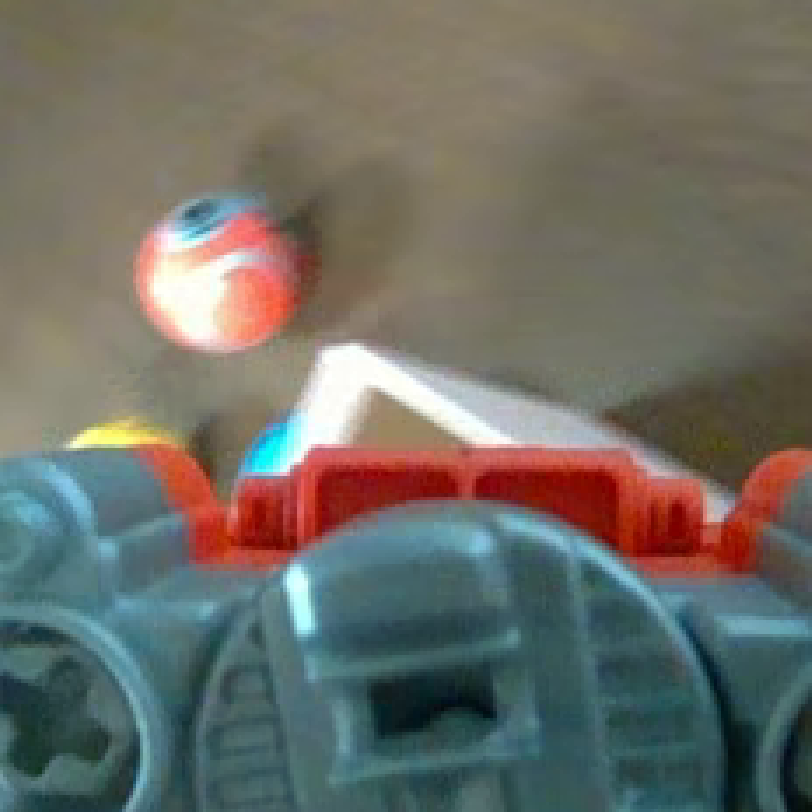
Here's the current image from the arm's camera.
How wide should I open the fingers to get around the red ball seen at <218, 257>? Approximately 62 millimeters.
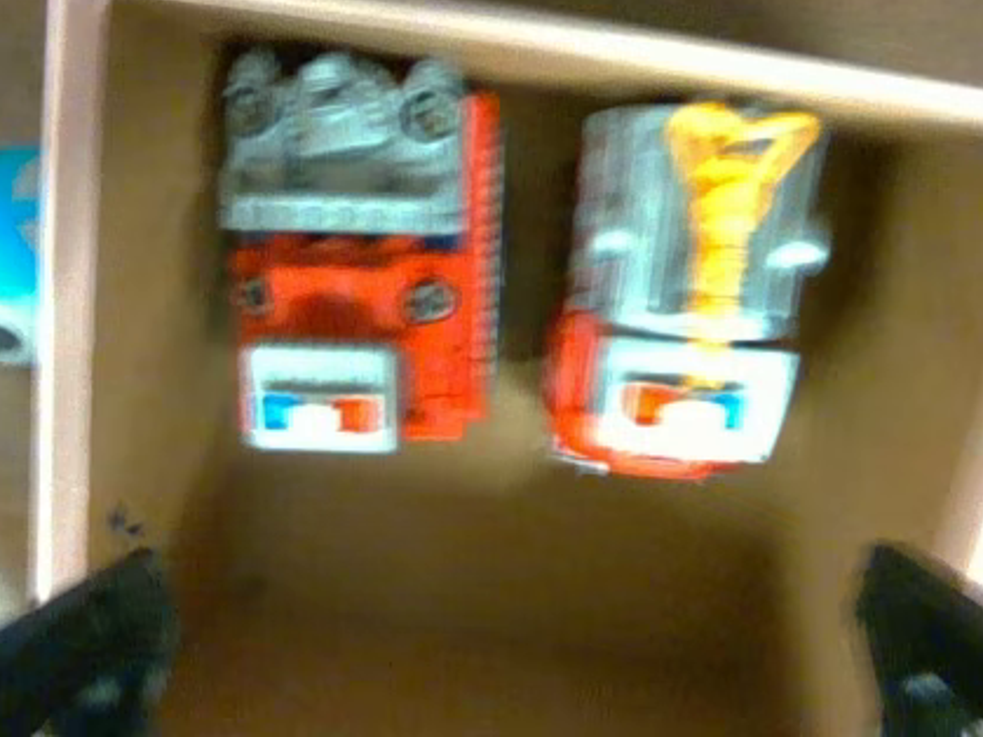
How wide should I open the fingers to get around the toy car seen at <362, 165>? Approximately 65 millimeters.
